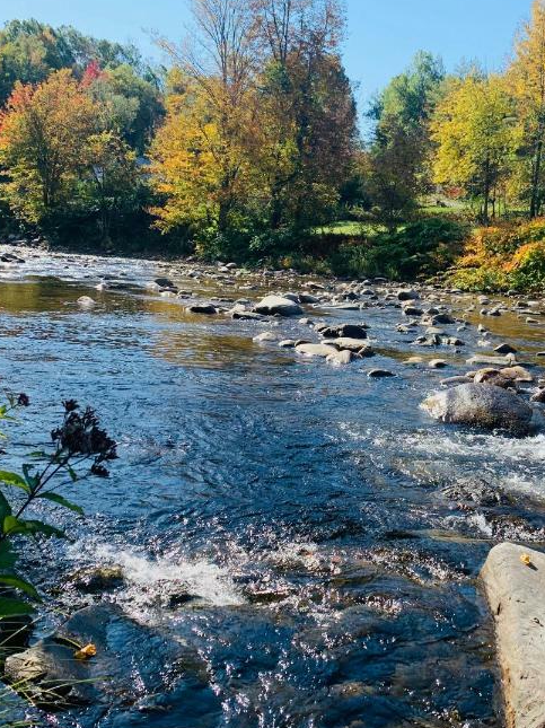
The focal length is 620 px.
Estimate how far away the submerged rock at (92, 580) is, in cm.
394.4
